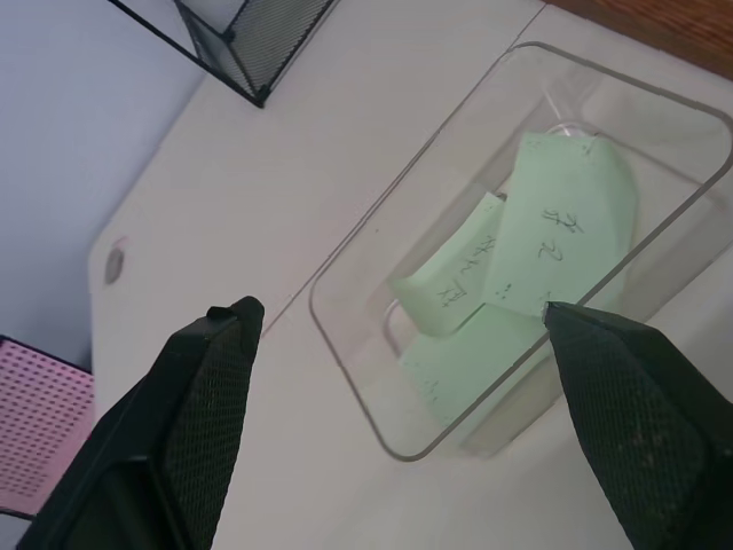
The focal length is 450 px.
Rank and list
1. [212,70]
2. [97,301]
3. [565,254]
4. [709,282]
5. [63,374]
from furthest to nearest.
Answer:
[63,374] > [97,301] > [212,70] > [565,254] > [709,282]

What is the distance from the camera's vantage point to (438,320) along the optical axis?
22.0 cm

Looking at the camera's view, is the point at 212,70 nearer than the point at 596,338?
No

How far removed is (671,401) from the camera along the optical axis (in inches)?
2.41

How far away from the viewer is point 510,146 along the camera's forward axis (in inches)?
9.23

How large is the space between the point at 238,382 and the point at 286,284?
23.9 centimetres

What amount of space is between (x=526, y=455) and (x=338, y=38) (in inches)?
14.25

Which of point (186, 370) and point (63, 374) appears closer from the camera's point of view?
point (186, 370)

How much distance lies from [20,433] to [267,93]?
0.65 meters

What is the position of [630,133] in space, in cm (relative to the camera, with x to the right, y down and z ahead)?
(11.5, -6.4, 19.4)

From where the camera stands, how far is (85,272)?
670 mm

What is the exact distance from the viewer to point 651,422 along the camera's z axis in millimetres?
65

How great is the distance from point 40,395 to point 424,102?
2.287 ft

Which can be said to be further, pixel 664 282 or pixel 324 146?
pixel 324 146

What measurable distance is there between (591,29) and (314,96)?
231mm

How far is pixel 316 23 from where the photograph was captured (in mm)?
425

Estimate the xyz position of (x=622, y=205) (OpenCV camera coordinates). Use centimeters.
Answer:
(10.5, -3.0, 18.4)

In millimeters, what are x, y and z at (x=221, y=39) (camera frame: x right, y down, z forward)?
(-170, -282, 525)

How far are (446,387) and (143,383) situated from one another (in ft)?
0.52

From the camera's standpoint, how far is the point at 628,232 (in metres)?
0.18

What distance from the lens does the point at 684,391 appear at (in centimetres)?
6.3

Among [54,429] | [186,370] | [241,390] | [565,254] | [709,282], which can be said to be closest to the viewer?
[186,370]

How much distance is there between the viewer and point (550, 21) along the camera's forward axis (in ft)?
0.78
